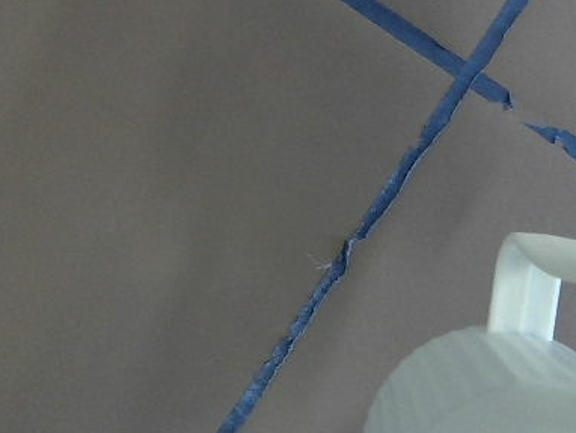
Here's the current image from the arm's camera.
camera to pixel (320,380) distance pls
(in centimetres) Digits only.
39.3
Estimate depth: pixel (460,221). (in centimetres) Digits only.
37.2
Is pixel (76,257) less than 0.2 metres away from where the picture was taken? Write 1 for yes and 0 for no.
0
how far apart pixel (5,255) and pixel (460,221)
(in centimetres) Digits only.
24.1
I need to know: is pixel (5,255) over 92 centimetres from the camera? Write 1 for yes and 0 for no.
0
